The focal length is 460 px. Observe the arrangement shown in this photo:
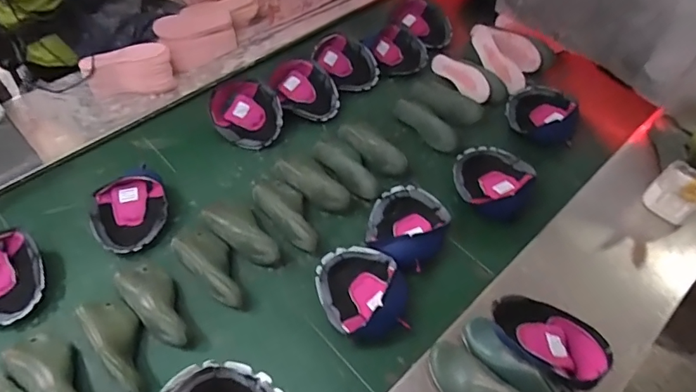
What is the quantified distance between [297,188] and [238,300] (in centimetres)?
25.8

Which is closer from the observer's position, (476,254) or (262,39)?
(476,254)

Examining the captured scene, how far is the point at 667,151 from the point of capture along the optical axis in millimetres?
1005

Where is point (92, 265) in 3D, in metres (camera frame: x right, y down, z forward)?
(-0.457, 0.124, 0.816)

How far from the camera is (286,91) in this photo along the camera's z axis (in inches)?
42.05

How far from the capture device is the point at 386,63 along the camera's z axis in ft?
3.827

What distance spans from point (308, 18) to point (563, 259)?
88.4 cm

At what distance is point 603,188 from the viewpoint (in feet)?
3.775

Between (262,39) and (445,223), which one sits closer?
(445,223)

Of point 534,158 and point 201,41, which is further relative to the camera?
point 201,41

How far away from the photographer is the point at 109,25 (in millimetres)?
1083

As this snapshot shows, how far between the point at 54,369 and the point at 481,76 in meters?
1.023

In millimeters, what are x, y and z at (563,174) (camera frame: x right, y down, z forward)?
(463, -46, 979)

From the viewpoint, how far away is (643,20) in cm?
96.2

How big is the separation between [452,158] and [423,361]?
452 mm

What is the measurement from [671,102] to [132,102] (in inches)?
47.82

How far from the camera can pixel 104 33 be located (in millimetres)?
1063

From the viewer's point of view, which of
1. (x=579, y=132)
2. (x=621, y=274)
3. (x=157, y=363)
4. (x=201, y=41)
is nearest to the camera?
(x=157, y=363)

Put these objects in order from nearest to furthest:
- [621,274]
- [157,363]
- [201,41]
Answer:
[157,363]
[621,274]
[201,41]

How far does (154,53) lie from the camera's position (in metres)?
1.040

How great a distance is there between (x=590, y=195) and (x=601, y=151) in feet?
0.649

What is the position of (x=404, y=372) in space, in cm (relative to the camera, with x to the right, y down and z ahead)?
(8.9, 27.9, 72.1)

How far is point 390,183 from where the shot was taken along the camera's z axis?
96.5 cm
